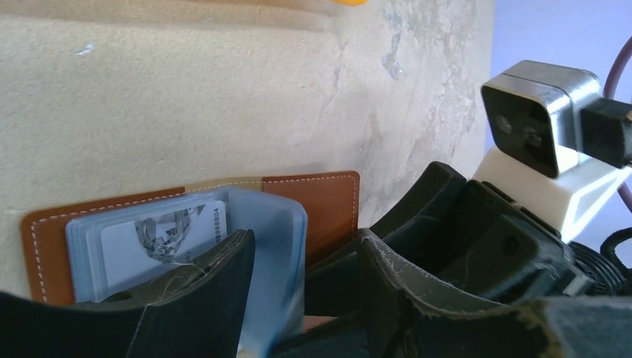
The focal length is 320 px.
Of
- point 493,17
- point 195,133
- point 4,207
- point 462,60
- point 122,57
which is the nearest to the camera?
point 4,207

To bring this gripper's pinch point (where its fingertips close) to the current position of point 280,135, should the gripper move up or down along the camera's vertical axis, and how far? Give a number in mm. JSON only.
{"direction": "up", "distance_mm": 53}

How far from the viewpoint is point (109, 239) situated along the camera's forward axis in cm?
12.0

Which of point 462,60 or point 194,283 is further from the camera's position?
point 462,60

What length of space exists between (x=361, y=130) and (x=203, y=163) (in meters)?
0.141

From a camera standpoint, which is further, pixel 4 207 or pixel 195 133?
pixel 195 133

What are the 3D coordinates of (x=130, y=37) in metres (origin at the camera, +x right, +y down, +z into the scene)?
(-0.076, -0.058, 0.126)

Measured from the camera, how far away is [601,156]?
0.126 meters

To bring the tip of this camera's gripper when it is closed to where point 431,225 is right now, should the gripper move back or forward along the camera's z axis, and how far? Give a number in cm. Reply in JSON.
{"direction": "forward", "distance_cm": 2.4}

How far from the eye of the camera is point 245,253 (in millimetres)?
125

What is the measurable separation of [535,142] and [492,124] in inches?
1.01

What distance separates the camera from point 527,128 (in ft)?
0.447

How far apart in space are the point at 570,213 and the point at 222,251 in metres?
0.139

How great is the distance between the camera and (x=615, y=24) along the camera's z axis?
1.467 ft

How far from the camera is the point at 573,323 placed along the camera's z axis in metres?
0.031

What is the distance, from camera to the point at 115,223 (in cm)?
12.2

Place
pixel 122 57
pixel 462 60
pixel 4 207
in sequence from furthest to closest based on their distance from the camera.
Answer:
pixel 462 60 > pixel 122 57 > pixel 4 207

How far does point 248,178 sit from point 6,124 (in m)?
0.100

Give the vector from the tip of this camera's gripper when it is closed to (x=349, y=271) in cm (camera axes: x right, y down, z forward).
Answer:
(2.3, 2.3, 2.4)

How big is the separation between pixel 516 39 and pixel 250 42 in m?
0.529

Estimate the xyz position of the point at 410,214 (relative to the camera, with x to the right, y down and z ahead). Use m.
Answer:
(0.047, 0.017, 0.170)

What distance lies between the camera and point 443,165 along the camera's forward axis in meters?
0.173

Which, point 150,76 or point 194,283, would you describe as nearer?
point 194,283

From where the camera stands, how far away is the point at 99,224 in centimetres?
11.8

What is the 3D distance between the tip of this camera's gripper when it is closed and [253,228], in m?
0.024

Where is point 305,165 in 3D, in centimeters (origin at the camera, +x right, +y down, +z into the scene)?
(-1.0, -1.1, 21.6)

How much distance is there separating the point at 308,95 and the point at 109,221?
0.135 meters
